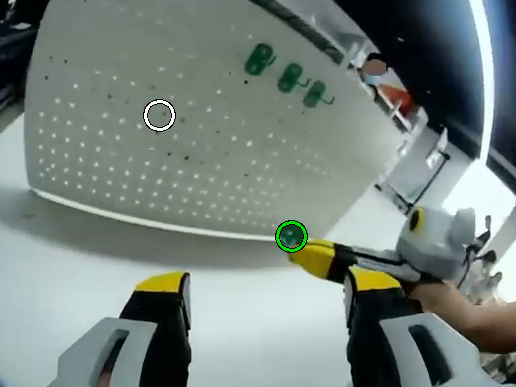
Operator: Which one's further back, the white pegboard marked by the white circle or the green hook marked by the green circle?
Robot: the white pegboard
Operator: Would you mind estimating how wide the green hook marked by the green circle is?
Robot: 1.0 inches
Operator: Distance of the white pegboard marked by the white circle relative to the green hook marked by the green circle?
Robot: 8.2 inches
